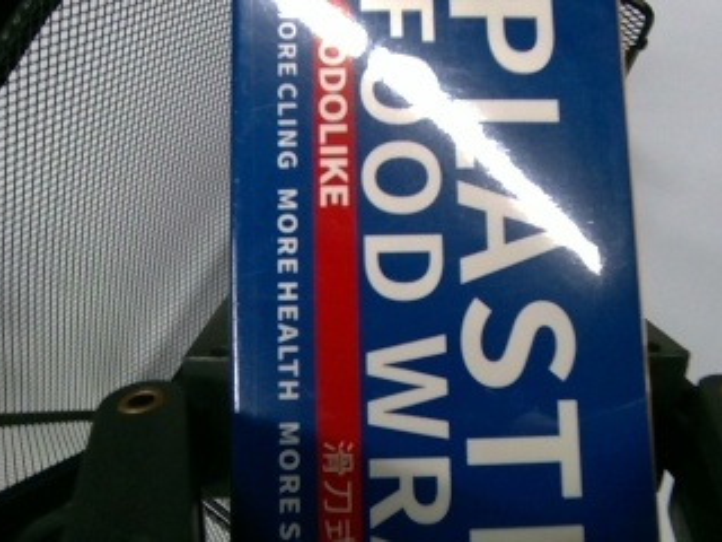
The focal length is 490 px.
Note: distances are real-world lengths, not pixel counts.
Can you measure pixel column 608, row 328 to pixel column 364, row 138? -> ~1.6 inches.
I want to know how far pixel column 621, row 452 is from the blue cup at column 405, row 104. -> I don't see the blue cup anywhere in the frame.
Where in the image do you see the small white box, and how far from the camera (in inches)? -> I don't see the small white box anywhere in the frame.
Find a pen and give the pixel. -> I don't see a pen.
